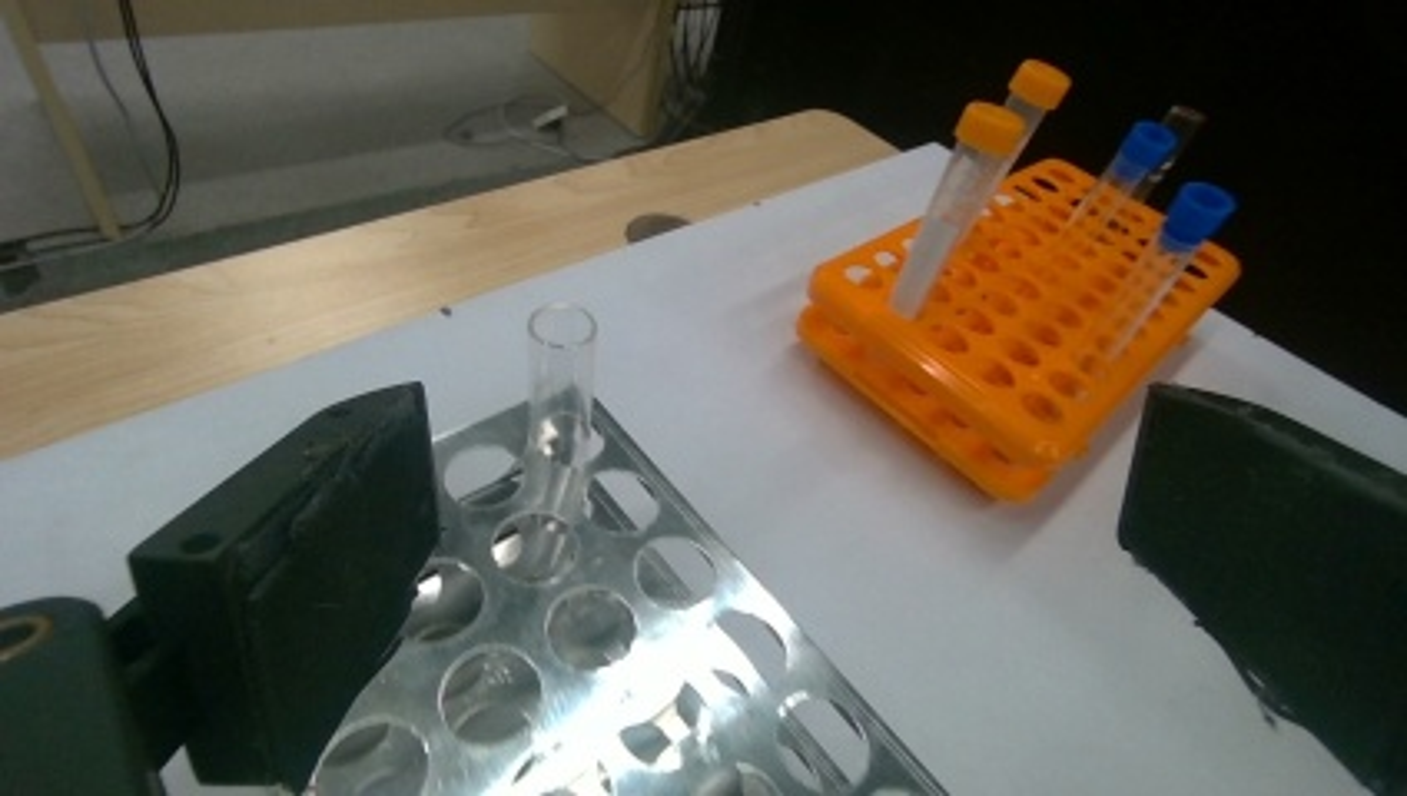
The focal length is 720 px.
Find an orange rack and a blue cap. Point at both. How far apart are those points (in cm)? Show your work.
Orange rack: at (980, 373), depth ≈ 28.8 cm
Blue cap: at (1202, 203), depth ≈ 23.4 cm
Gap across the image ≈ 7.5 cm
Depth gap = 28.8 − 23.4 = 5.4 cm
Total distance = √(gap across the image² + depth gap²) = √(7.5² + 5.4²) = 9.2 cm
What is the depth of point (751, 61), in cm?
136.0
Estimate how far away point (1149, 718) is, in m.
0.25
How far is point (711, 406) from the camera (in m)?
0.31
